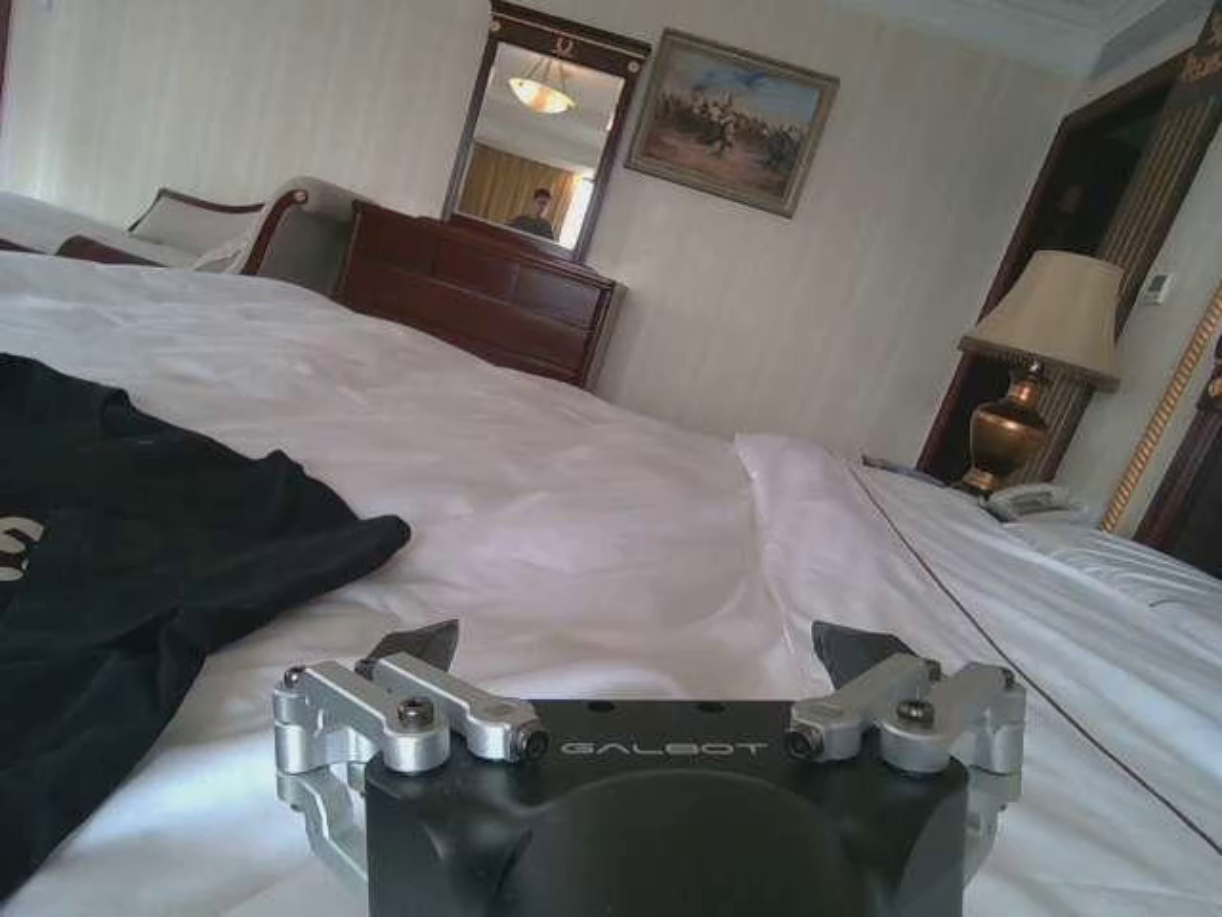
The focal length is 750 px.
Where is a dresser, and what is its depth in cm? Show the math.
Position in the image: (527, 310)
Endpoints: (351, 250), (608, 336)
Span in the image = √((608 - 351)² + (336 - 250)²) = 271 px
True span ≈ 115.9 cm
Distance = focal length · true span / span in the image = 750 · 115.9 / 271 = 320.8 cm
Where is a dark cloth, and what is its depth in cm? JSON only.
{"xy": [531, 224], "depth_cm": 350.2}
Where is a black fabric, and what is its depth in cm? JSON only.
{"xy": [176, 543], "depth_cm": 46.6}
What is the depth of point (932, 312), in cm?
339.2
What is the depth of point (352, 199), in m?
3.13
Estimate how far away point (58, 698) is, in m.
0.29
